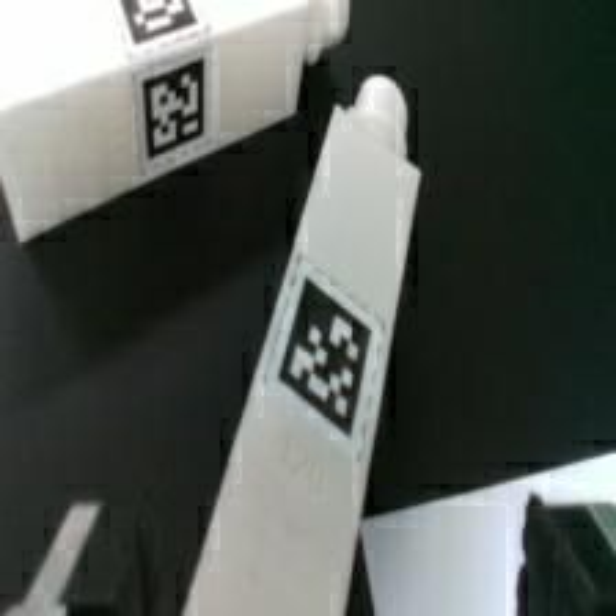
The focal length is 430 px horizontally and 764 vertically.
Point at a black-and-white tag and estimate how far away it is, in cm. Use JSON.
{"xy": [174, 111], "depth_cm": 14.6}
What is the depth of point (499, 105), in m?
0.215
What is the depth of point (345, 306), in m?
0.119
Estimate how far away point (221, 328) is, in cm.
14.2
